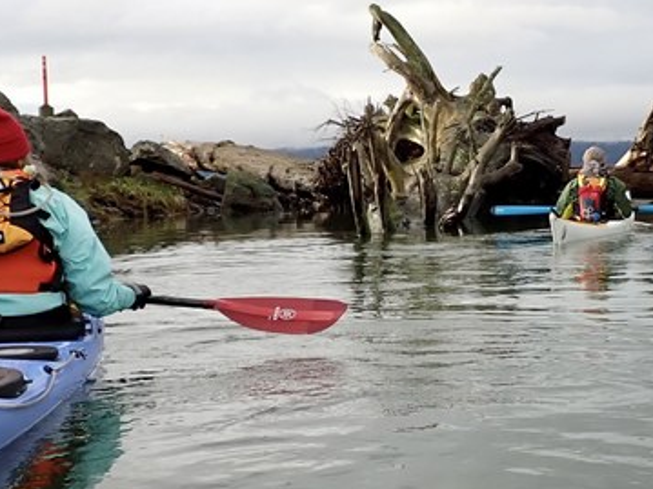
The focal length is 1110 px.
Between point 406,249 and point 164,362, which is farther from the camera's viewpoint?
point 406,249

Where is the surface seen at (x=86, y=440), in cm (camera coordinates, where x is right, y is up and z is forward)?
(-132, -108, 607)

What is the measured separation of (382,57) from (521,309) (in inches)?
647

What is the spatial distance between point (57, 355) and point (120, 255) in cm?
1397

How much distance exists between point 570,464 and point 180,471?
1.89 m

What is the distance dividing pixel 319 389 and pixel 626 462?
2450 mm

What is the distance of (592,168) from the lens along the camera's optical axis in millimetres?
19212

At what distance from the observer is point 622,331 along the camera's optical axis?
9.23 meters

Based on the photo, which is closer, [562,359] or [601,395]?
[601,395]

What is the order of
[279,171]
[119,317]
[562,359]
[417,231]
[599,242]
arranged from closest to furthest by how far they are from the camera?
1. [562,359]
2. [119,317]
3. [599,242]
4. [417,231]
5. [279,171]

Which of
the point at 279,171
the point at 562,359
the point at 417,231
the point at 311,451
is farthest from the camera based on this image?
the point at 279,171

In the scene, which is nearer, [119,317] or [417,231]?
[119,317]

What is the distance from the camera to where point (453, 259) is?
55.9 ft

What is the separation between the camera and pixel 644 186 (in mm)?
35435

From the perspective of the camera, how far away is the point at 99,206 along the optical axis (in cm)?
3430

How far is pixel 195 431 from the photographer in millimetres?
6209

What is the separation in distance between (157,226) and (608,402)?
25258 millimetres

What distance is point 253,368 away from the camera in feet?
26.8

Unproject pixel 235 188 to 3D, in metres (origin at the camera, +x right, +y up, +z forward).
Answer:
(-3.27, 2.02, 39.90)

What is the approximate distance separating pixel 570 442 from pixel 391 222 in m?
20.0

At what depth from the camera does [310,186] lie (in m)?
42.2

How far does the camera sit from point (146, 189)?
37.9 m

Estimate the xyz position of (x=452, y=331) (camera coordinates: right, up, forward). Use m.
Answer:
(1.08, -0.76, 9.64)
